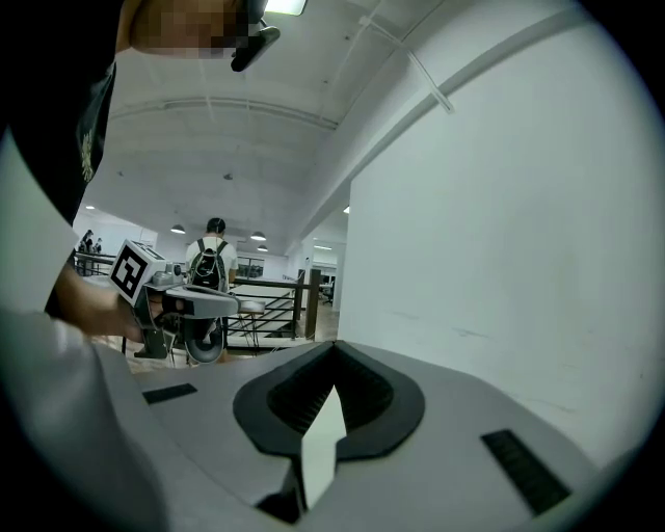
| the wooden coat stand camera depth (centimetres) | No wooden coat stand in view |
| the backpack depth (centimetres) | 110.6 |
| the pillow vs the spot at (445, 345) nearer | No pillow in this image |
